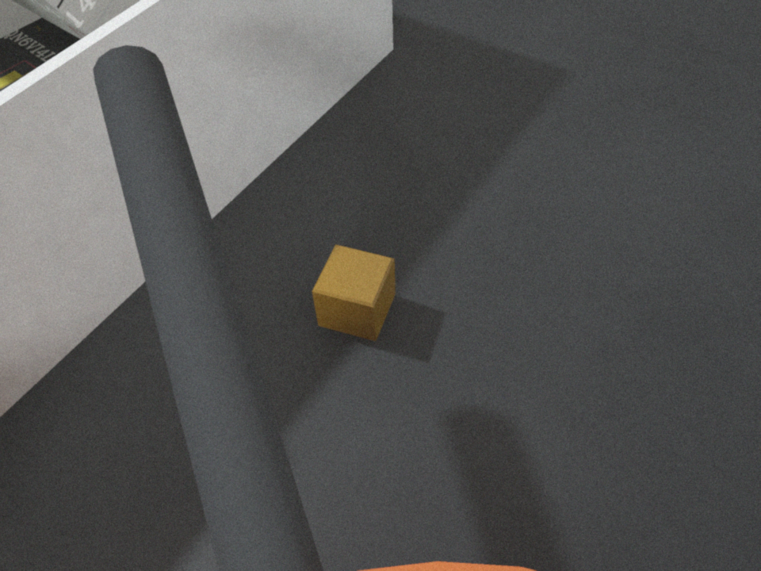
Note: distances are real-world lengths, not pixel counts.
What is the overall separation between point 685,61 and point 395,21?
0.630ft

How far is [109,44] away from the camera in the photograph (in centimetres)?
26.7

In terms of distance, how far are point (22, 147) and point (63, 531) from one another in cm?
14.7

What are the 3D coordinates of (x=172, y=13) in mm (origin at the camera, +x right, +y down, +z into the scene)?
(-86, -113, 287)

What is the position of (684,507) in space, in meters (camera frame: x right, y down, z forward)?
(0.117, 0.085, 0.266)

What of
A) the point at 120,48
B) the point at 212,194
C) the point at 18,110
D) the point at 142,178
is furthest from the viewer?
the point at 212,194

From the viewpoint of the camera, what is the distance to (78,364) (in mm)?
315

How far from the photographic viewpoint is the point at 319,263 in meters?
0.347

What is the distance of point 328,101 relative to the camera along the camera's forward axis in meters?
0.418

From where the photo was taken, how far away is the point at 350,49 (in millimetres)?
414

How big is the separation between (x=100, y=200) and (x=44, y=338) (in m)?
0.066

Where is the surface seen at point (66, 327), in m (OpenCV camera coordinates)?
(-0.141, 0.019, 0.312)

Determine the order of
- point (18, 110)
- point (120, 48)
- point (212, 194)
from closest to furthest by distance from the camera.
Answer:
point (120, 48) → point (18, 110) → point (212, 194)

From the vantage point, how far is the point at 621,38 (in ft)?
1.501

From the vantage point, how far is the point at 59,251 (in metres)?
0.289

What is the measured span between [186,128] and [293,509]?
8.65 inches

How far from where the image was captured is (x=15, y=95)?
24.2 centimetres

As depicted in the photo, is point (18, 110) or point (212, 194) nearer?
point (18, 110)

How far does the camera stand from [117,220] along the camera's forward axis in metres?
0.310

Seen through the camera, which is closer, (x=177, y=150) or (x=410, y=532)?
(x=177, y=150)

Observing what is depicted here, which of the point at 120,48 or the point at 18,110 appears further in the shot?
the point at 18,110

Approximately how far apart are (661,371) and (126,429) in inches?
9.18

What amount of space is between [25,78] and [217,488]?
0.178 metres
